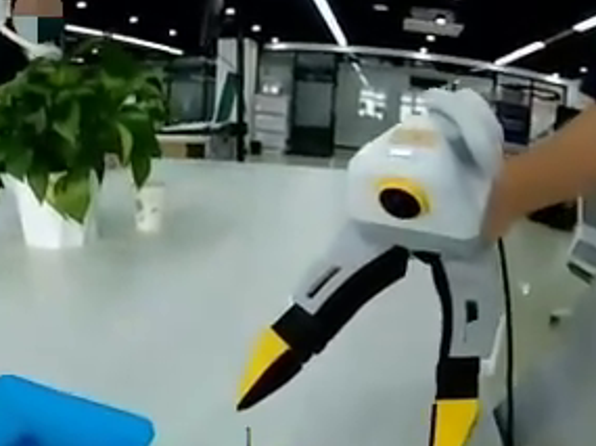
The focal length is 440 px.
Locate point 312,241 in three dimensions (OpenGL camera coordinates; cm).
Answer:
(2.6, -3.3, -77.8)

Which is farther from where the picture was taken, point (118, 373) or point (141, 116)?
point (141, 116)

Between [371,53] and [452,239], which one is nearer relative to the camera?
[452,239]

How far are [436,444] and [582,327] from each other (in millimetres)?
191

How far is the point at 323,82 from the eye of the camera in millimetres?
5422

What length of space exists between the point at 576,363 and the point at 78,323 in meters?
0.477

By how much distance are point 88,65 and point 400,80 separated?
5.361 meters

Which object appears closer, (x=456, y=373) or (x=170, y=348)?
(x=456, y=373)

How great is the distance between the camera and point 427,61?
17.667 ft

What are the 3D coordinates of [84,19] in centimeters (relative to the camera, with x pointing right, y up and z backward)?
(-253.1, 257.5, -459.6)

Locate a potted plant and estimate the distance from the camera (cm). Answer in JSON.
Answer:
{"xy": [53, 132], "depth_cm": 53.8}

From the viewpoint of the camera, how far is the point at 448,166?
0.678 ft

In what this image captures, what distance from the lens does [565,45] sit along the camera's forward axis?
16.030 ft

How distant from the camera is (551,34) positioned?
478.1 centimetres

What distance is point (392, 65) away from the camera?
5.397 meters

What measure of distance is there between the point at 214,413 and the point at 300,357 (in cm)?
11.3

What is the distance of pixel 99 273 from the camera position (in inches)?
22.08

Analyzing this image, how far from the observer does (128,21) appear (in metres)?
4.880
